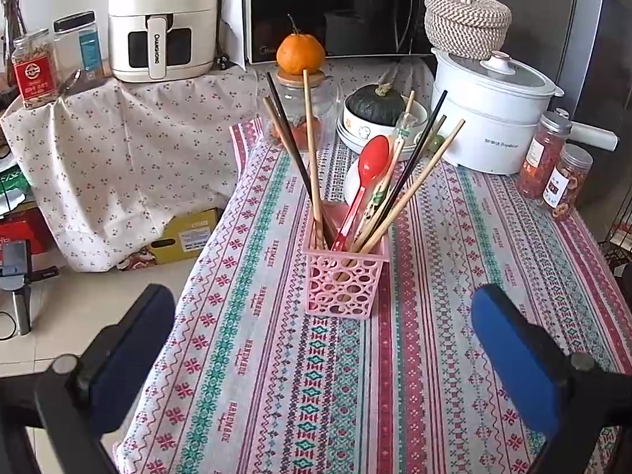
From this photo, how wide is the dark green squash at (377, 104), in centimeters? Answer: Around 9.5 cm, I'd say.
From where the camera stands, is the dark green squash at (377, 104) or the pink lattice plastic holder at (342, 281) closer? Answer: The nearer one is the pink lattice plastic holder.
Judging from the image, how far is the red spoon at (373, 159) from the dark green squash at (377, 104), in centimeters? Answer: roughly 27.0 cm
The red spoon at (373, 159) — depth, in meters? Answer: Maybe 0.324 m.
